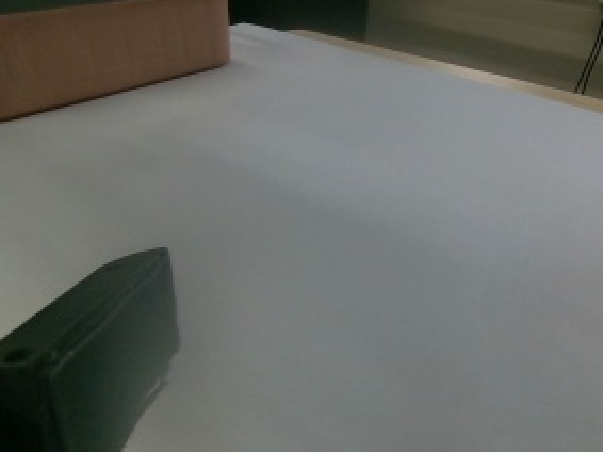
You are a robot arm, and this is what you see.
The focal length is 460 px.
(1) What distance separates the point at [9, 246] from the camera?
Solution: 25.4 cm
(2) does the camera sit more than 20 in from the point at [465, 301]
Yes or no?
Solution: No
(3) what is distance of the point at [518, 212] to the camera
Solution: 25.6 cm
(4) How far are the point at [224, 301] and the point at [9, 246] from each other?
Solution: 12.4 cm
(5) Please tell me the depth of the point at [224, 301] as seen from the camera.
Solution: 21.1 cm
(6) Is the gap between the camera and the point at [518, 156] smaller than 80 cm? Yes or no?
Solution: Yes
